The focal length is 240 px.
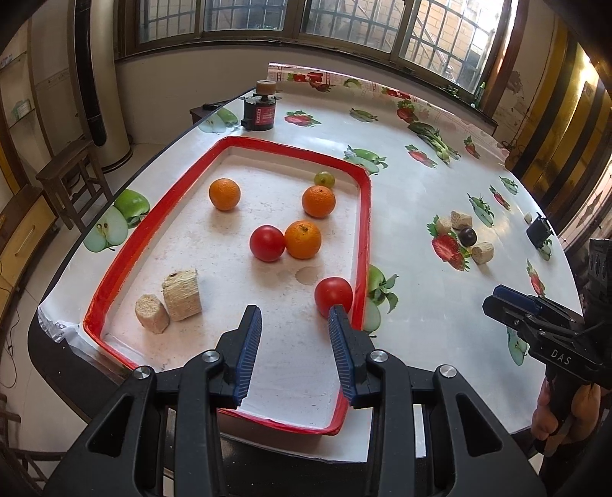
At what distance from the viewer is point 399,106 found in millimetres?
550

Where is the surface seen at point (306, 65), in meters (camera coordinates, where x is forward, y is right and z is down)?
(1.062, 0.075, -1.078)

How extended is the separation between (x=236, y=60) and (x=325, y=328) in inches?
62.04

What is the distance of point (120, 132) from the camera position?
4.291 feet

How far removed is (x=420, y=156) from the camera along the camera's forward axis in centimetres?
42.8

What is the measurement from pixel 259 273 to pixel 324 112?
0.456 metres

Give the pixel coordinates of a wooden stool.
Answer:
(71, 180)

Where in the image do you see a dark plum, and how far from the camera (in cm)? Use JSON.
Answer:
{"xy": [467, 236], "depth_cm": 27.2}

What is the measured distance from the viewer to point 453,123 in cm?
54.5

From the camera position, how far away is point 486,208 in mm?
367

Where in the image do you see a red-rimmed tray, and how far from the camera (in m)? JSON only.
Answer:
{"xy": [115, 268], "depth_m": 0.159}

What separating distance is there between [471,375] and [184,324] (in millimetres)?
283

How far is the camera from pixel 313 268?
220 mm

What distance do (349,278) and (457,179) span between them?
0.403 metres

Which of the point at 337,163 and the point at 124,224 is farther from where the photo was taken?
the point at 337,163

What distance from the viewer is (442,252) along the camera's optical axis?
10.45 inches

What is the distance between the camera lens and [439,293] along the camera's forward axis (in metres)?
0.225

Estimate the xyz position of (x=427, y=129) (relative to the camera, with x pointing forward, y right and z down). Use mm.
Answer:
(497, 360, -328)

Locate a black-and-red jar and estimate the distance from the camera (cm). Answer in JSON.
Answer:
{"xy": [259, 111], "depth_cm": 35.1}

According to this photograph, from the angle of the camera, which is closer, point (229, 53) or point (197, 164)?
point (197, 164)

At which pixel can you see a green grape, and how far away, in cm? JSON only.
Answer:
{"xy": [324, 179], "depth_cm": 27.5}

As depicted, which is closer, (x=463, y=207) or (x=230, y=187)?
(x=230, y=187)
